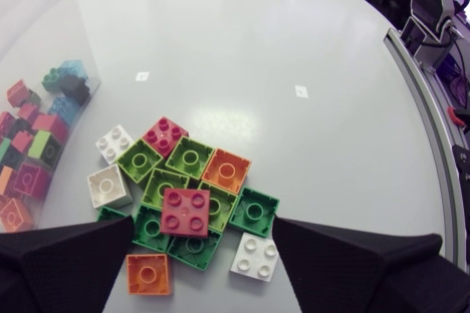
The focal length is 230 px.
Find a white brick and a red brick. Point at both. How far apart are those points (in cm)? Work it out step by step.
White brick: pixel (254, 255), depth ≈ 15.6 cm
Red brick: pixel (185, 212), depth ≈ 14.7 cm
Difference across the image ≈ 6.1 cm
Depth difference = 15.6 − 14.7 = 0.9 cm
Total distance = √(difference across the image² + depth difference²) = √(6.1² + 0.9²) = 6.2 cm
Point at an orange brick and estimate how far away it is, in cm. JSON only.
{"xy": [150, 273], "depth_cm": 15.6}
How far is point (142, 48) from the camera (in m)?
0.292
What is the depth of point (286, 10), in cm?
33.4
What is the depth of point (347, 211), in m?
0.182
